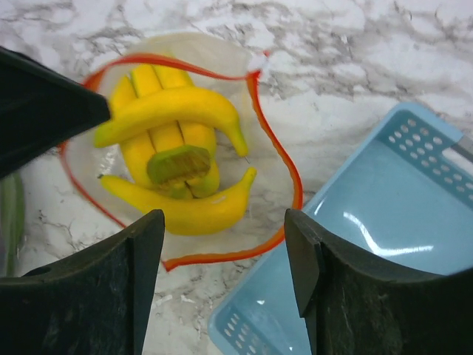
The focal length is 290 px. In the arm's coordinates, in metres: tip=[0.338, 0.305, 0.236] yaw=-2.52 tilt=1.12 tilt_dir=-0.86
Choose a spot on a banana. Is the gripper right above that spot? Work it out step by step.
Banana: at (211, 214)
Where the gripper would land: (258, 233)
Error right in the image ≈ -0.036 m
Error up in the image ≈ 0.013 m
Image right, in the arm's axes = (cos(yaw), sin(yaw)) = (cos(-2.52), sin(-2.52)) = (-0.813, -0.582)
Image up, in the arm's axes = (-sin(yaw), cos(yaw)) = (0.582, -0.813)
Move = error right * image right + error up * image up = -0.036 * (-0.813, -0.582) + 0.013 * (0.582, -0.813) = (0.037, 0.010) m
Goal = tip + move = (0.338, 0.305) + (0.037, 0.010) = (0.375, 0.315) m
Distance to move = sqrt(0.037^2 + 0.010^2) = 0.038 m
Lined up (within 0.02 m)? 0.038 >= 0.02, so no
